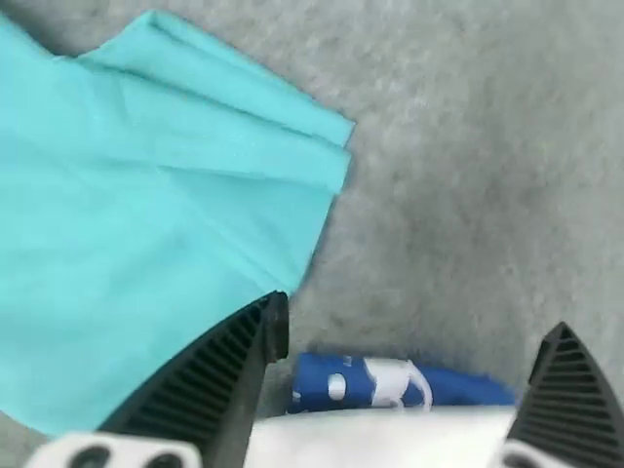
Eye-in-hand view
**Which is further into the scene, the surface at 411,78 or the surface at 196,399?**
That would be the surface at 411,78.

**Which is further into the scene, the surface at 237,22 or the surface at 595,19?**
That would be the surface at 595,19.

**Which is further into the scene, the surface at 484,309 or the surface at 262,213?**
That would be the surface at 484,309.

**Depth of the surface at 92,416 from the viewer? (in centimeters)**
Close to 22.8 cm.

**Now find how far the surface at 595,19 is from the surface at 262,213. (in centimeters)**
~21.5 cm

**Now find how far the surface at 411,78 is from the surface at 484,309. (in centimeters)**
My estimate is 14.1 cm.

